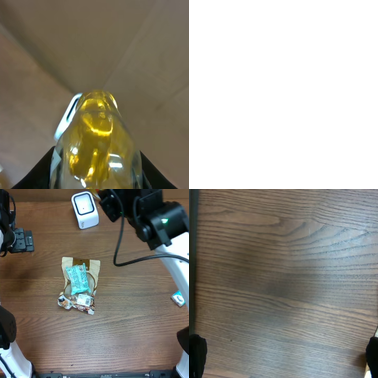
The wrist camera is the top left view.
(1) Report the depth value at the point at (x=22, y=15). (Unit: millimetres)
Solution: Somewhere near 553 millimetres.
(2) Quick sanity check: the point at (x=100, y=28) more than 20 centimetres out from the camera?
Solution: Yes.
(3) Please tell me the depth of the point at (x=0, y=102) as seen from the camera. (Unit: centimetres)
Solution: Around 49.6 centimetres.
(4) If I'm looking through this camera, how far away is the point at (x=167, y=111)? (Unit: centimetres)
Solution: It's about 39.8 centimetres away.
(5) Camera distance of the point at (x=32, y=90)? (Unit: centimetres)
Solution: It's roughly 54.6 centimetres from the lens.
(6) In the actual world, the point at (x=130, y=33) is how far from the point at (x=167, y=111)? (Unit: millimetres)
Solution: Straight line: 200 millimetres.
